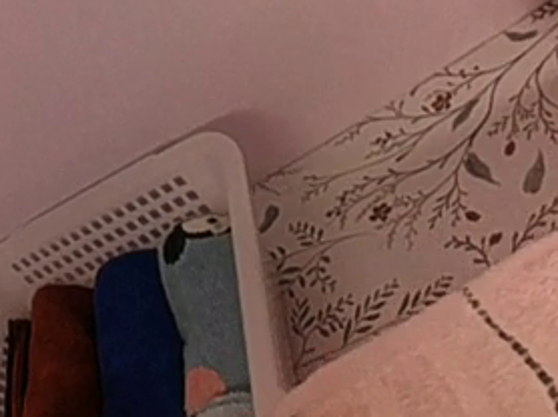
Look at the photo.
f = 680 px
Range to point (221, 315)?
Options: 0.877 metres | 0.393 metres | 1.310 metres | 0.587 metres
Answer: 0.393 metres
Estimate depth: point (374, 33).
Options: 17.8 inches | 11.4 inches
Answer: 17.8 inches
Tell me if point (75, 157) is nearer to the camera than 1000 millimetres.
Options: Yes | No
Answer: Yes
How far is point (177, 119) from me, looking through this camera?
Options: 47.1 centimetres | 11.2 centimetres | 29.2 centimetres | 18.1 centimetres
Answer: 47.1 centimetres
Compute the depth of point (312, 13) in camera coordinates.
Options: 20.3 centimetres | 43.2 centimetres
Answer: 43.2 centimetres
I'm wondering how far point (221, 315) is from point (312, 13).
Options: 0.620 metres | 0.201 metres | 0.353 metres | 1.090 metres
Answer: 0.201 metres
